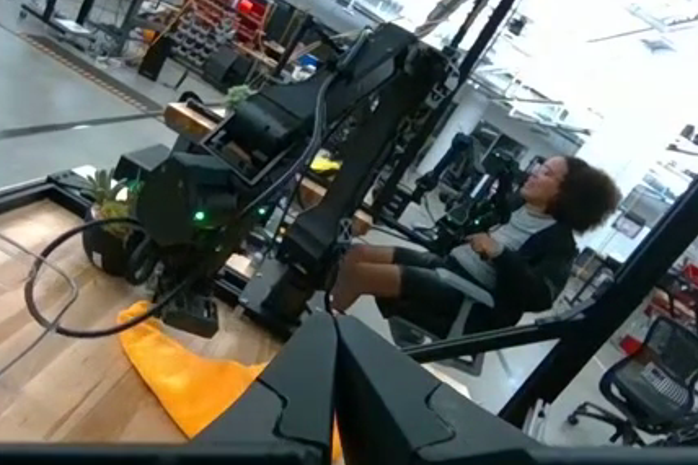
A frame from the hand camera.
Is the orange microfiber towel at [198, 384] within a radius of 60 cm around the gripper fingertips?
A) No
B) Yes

B) Yes

